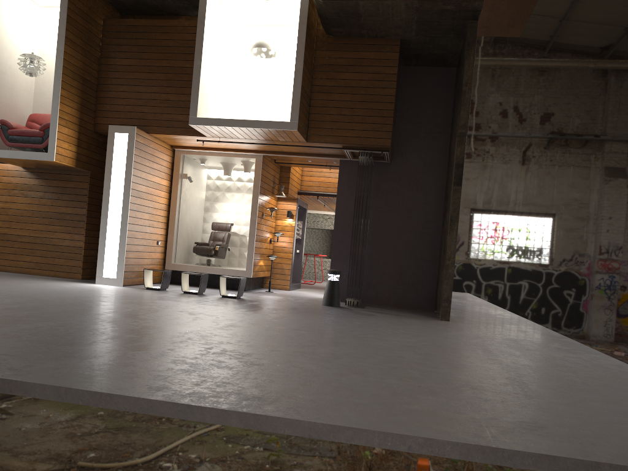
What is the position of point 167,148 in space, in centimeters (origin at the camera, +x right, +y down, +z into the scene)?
(-320, -249, 1188)

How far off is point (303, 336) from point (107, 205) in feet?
20.3

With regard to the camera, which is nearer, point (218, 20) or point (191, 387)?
point (191, 387)

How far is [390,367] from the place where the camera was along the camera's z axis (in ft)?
15.6

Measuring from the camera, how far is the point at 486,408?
143 inches

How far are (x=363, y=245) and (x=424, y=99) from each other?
3.46m

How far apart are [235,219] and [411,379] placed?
989cm

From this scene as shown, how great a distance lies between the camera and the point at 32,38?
1116cm

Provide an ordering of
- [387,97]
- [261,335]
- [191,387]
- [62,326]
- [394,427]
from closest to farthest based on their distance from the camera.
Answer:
[394,427] < [191,387] < [62,326] < [261,335] < [387,97]

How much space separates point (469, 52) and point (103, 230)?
7425mm

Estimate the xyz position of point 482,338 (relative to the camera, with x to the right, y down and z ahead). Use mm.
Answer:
(2304, 1030, 7406)

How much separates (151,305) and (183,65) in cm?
544

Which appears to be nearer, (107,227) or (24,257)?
(107,227)

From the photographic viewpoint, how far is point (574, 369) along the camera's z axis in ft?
18.1

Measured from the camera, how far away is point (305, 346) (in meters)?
5.42

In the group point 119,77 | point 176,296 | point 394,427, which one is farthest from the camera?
point 119,77

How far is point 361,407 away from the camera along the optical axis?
3.36 metres

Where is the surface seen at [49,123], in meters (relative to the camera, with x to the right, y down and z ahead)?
(-4.92, -2.59, 10.13)

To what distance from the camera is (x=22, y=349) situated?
13.6ft

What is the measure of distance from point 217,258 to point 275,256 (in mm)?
2035

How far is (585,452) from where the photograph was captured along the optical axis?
9.40ft

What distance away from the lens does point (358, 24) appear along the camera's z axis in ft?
31.7

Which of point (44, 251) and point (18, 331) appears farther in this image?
point (44, 251)
